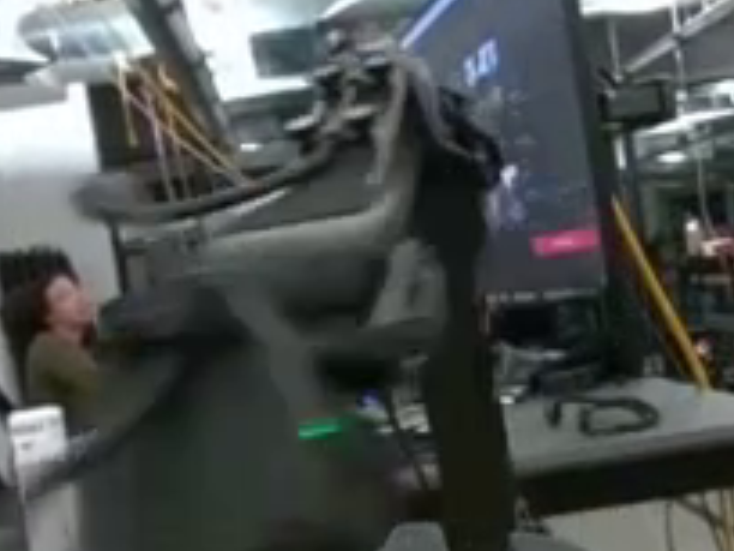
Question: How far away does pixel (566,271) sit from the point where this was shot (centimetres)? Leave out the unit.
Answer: 108

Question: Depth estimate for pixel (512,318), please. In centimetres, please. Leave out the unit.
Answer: 122

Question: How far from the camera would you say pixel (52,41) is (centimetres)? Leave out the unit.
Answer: 491

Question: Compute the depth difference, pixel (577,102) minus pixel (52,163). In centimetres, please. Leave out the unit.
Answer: -404

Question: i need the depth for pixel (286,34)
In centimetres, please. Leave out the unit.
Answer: 478

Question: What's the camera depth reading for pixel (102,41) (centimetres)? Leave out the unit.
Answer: 495

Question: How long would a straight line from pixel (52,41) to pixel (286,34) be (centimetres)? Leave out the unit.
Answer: 98

